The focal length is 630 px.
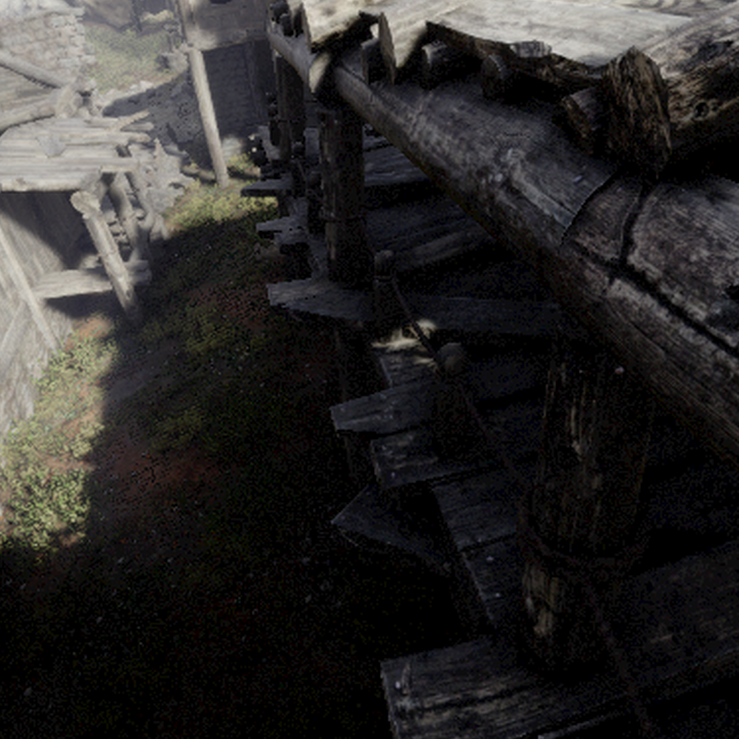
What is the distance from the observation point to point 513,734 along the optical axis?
300 centimetres

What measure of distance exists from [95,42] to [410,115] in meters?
41.3

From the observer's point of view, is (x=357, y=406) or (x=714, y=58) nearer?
(x=714, y=58)

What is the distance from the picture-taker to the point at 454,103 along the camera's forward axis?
3.20 m

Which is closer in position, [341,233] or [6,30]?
[341,233]

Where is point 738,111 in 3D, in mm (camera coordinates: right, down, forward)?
(1079, -766, 1849)

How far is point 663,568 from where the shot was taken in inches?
135

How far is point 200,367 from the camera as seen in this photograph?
1250 cm

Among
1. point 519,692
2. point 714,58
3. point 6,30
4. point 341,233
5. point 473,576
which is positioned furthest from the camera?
point 6,30

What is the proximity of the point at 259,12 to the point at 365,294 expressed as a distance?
53.3 ft

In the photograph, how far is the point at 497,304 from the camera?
552cm

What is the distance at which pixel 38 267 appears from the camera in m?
14.7

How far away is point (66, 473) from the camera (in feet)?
36.7

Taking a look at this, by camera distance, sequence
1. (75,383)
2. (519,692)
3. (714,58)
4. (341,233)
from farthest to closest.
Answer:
1. (75,383)
2. (341,233)
3. (519,692)
4. (714,58)

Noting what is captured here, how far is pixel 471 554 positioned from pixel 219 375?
8.98 meters

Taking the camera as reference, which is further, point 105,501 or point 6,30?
point 6,30

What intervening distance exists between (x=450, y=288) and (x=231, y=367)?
673cm

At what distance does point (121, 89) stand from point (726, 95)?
122ft

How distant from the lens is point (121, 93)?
3005 centimetres

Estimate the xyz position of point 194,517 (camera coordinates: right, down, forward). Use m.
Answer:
(-2.53, 2.06, 9.11)

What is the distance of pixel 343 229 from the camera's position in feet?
20.2

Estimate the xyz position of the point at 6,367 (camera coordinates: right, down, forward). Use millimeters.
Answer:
(-7338, -66, 12381)

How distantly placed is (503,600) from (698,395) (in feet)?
7.44
